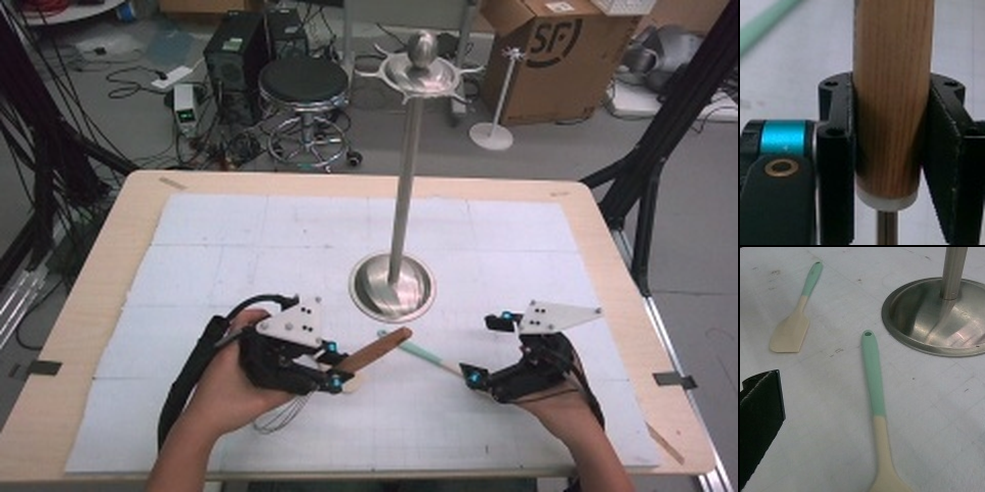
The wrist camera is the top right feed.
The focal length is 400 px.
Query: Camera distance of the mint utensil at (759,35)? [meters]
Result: 0.252 meters or so.
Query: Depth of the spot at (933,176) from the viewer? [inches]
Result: Its depth is about 3.7 inches.
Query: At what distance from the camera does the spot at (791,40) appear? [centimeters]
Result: About 25.6 centimeters.
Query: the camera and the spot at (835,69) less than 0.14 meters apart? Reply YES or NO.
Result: NO
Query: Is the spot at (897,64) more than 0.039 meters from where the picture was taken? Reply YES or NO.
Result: YES
